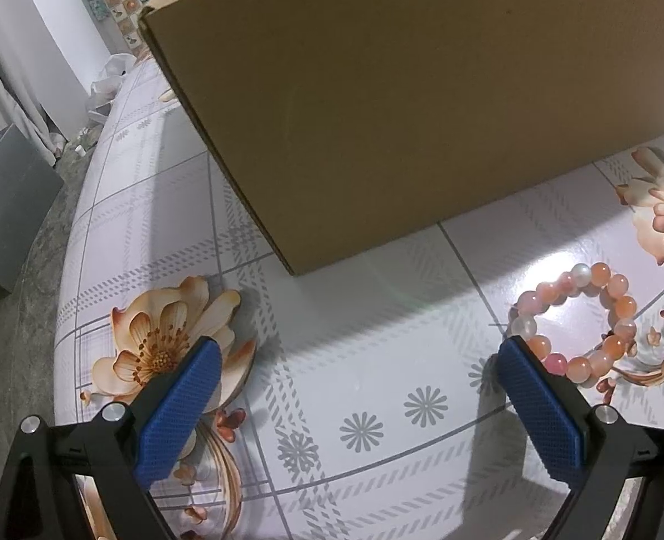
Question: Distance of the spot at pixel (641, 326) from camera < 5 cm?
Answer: No

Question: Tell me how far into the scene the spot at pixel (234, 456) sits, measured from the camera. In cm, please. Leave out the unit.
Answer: 11.2

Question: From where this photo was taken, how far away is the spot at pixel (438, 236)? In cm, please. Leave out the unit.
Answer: 13.7

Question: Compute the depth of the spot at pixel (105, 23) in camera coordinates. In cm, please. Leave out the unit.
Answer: 121.6

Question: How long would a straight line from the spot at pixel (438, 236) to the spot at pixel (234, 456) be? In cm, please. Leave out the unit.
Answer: 11.9

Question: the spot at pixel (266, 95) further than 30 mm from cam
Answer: Yes

